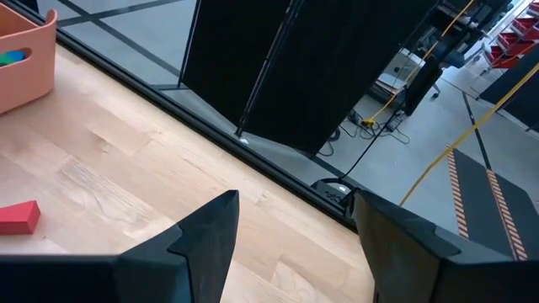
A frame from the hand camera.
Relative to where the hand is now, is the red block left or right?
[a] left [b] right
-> [a] left
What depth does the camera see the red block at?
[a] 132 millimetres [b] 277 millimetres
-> [b] 277 millimetres
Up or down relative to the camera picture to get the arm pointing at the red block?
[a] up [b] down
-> [b] down
